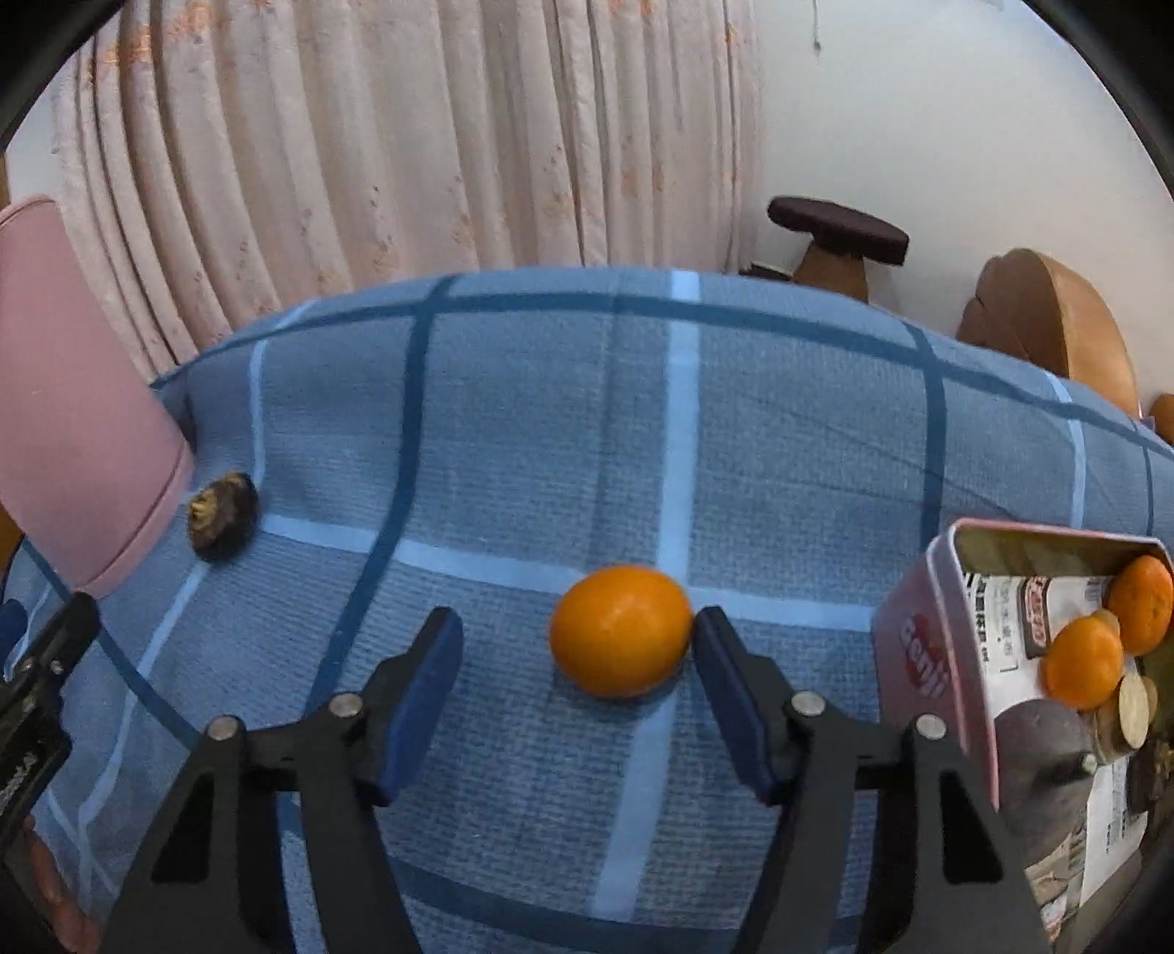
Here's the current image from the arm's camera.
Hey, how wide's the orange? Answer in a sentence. The span of the orange from edge to edge is 3.6 centimetres.
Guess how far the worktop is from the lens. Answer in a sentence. Measured from the camera, the worktop is 14.6 centimetres away.
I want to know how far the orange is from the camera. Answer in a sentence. Along the camera's viewing axis, the orange is 10.5 centimetres out.
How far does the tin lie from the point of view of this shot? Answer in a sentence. The camera sees the tin at a depth of 8.9 centimetres.
